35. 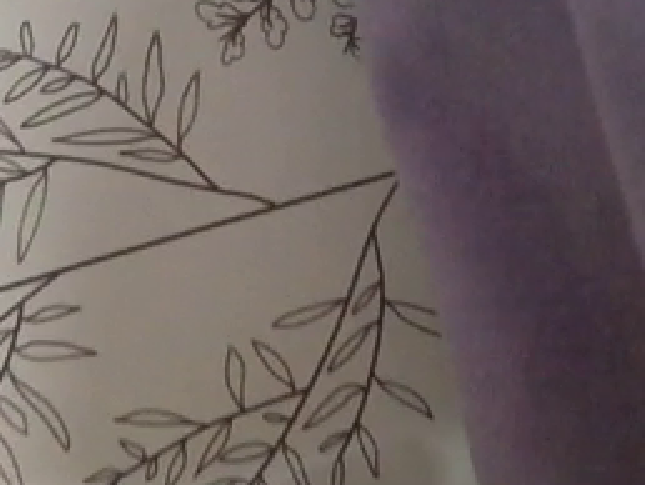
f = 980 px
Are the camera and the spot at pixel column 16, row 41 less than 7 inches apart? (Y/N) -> Y.
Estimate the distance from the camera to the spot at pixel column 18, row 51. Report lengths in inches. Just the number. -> 4.0
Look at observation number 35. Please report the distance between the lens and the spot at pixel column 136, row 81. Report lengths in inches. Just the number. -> 4.0
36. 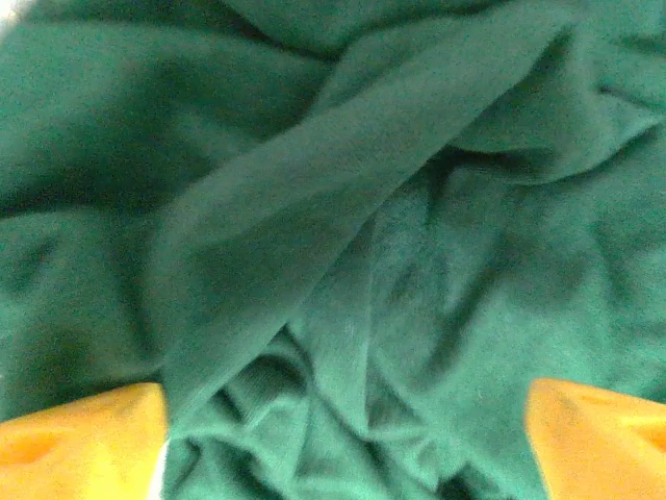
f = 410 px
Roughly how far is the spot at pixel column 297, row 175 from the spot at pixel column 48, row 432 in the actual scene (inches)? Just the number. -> 2.6
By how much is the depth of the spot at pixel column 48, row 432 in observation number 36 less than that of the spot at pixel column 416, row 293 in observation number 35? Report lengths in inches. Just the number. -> 1.2
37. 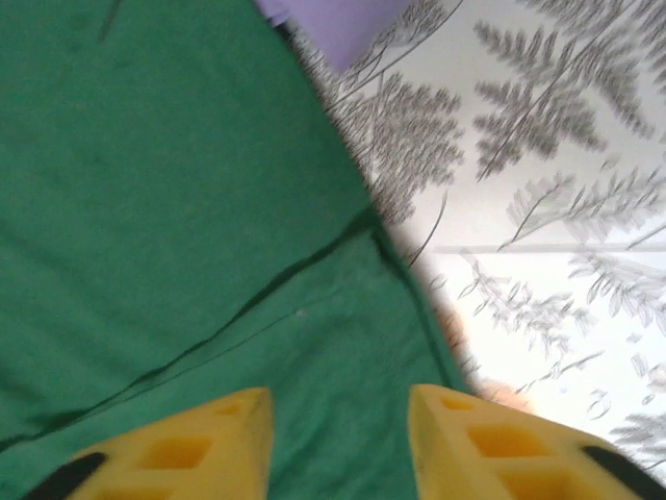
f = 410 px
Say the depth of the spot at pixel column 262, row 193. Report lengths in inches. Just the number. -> 7.5
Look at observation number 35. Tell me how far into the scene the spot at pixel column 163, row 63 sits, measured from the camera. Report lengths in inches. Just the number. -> 4.0
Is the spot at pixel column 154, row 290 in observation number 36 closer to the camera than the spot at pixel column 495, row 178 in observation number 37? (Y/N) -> Y.
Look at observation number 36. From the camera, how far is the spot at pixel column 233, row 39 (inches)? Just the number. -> 4.0
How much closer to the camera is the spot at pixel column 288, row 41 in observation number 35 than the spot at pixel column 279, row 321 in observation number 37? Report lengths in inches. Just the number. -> 3.7
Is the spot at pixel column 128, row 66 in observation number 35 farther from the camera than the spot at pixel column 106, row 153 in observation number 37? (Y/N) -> N.
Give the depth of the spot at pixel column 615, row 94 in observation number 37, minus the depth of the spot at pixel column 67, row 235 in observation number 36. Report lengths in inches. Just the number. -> 1.8
